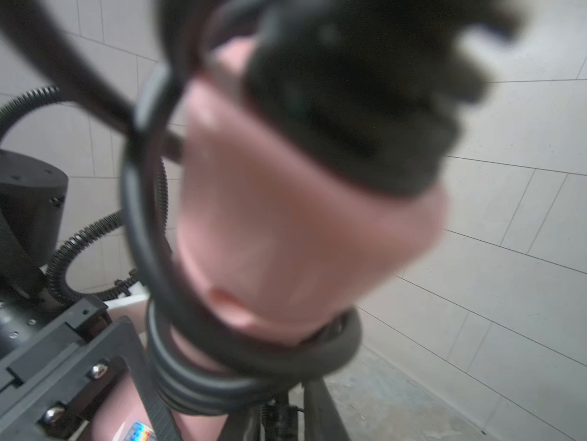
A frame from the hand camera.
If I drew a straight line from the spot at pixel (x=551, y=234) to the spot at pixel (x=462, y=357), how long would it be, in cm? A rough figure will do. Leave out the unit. 28
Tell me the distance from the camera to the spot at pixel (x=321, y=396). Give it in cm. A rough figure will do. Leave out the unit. 7
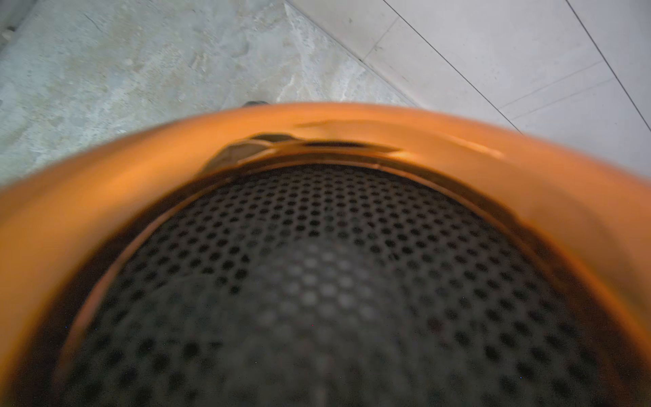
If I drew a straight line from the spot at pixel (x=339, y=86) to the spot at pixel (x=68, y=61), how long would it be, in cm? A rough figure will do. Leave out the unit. 31
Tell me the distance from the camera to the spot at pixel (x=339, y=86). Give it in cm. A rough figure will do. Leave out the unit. 34
